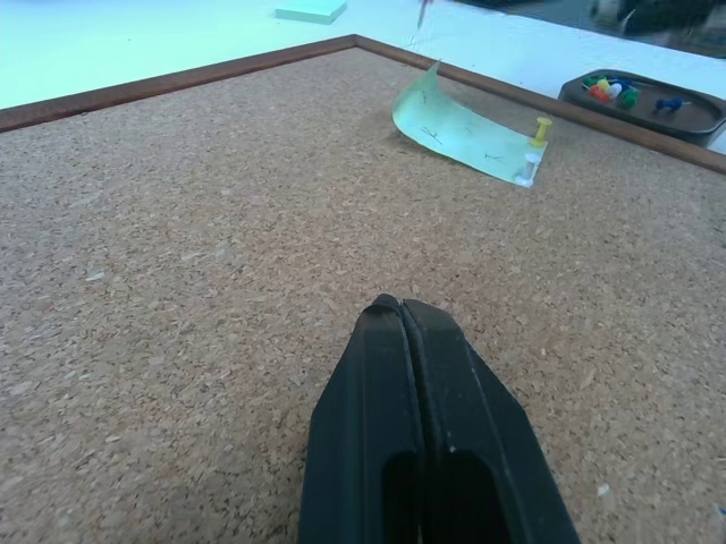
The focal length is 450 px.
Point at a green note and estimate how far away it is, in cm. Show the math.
Position in the image: (464, 128)
Opposite edges: (405, 90), (540, 160)
Size in the image = √((540 − 405)² + (160 − 90)²) = 152 px
Real size ≈ 7.0 cm
Distance from the camera = focal length × real size / size in the image = 450 × 7.0 / 152 = 20.7 cm
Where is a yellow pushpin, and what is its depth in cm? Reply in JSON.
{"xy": [541, 128], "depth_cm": 20.8}
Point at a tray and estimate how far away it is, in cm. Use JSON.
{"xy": [648, 100], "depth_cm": 27.7}
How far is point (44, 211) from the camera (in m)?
0.143
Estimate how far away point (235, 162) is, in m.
0.176
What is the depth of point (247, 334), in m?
0.113
